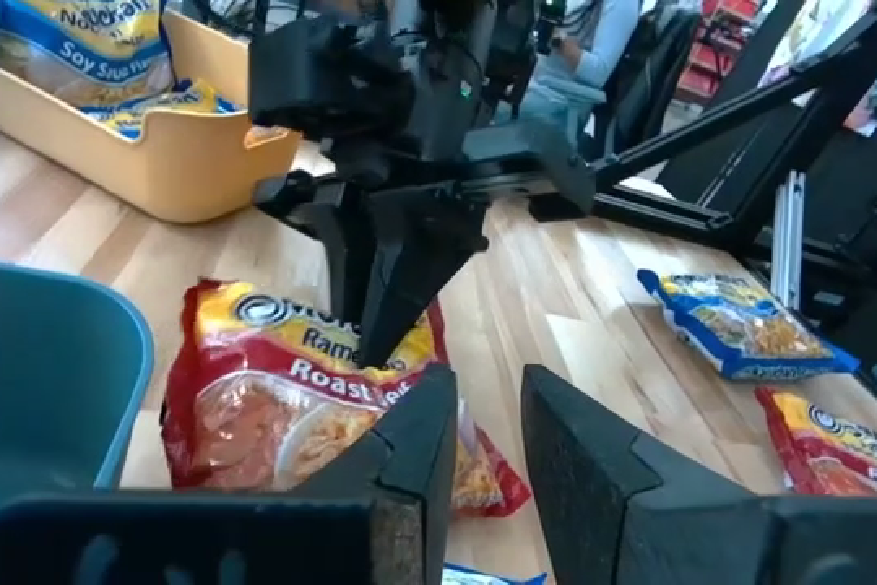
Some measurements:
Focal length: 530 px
Input: On screen, must the teal plastic bin @ x=38, y=338 move down or up to reach the tan plastic bin @ x=185, y=173?
Output: Up.
Input: hey, quick one: which side does the tan plastic bin @ x=185, y=173 need to scoot toward to be centred horizontally in the picture?
Output: Right.
Input: Should the gripper move to the right or to the left in order to pull away from the blue-and-yellow packet @ x=83, y=47?
Output: Right.
Input: Locate the orange crinkly plastic ramen packet @ x=275, y=403 first; is the teal plastic bin @ x=38, y=338 on its left or right side in the image?
Output: Left.
Input: What is the depth of the orange crinkly plastic ramen packet @ x=275, y=403 relative to the blue-and-yellow packet @ x=83, y=47, as seen from the camera: closer or farther?
Output: Closer.
Input: Is the teal plastic bin @ x=38, y=338 a place that the blue-and-yellow packet @ x=83, y=47 reaches by moving closer to the camera or farther from the camera?
Output: Closer.
Input: Would carrying the tan plastic bin @ x=185, y=173 to the teal plastic bin @ x=38, y=338 move it farther from the camera or closer to the camera?
Output: Closer.
